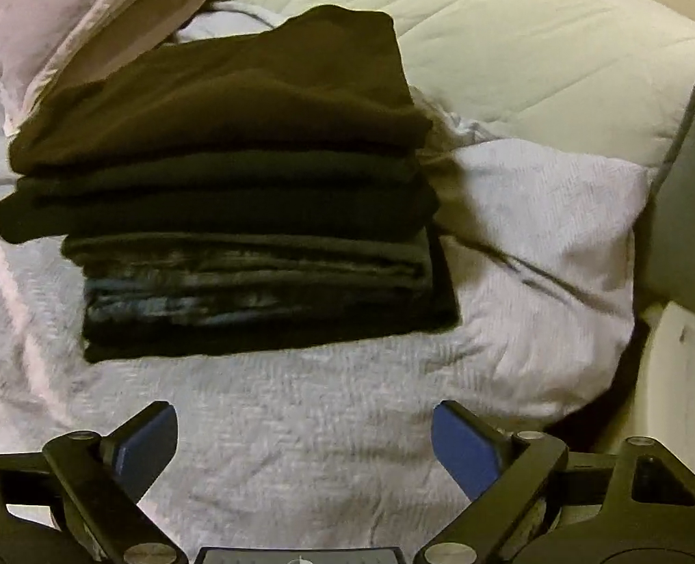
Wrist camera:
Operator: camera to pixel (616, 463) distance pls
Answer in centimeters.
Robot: 7.8
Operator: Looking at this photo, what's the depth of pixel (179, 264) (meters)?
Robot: 0.407
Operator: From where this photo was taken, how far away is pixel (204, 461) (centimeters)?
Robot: 36.6
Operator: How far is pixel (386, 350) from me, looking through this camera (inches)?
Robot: 17.0
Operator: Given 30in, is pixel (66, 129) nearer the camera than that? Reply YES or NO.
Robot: YES
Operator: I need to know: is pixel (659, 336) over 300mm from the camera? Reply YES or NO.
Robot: YES
